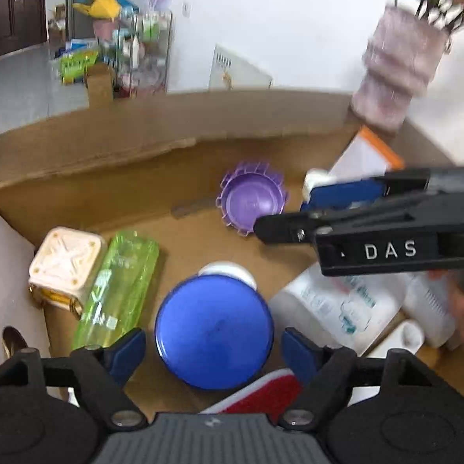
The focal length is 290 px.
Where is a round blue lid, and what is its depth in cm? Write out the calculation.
Pixel: (213, 332)
Endpoints: (182, 281), (248, 380)
Size in the image = sqrt((248 - 182)**2 + (380 - 281)**2) = 119 px
Actual size ~ 6.7 cm
Depth = focal length * actual size / size in the image = 290 * 6.7 / 119 = 16.3 cm
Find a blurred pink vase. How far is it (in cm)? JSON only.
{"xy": [400, 77], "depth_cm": 34.4}
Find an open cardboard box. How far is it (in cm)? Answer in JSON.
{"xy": [90, 171], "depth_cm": 16.5}
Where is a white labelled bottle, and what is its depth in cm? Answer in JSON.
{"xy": [333, 308], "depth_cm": 15.4}
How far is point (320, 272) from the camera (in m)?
0.169
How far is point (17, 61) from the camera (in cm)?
234.8
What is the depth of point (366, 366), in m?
0.085
